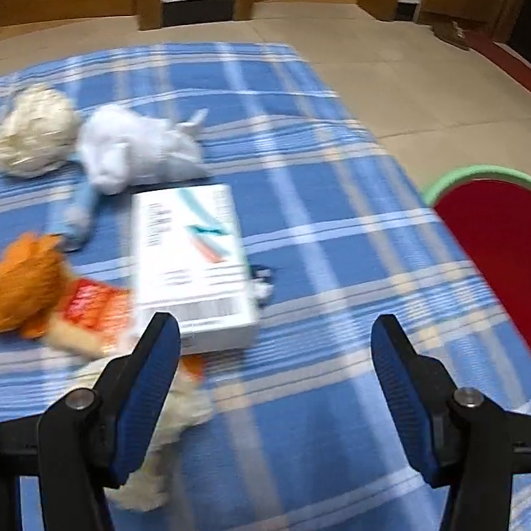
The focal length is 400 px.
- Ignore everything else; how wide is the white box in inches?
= 2.0
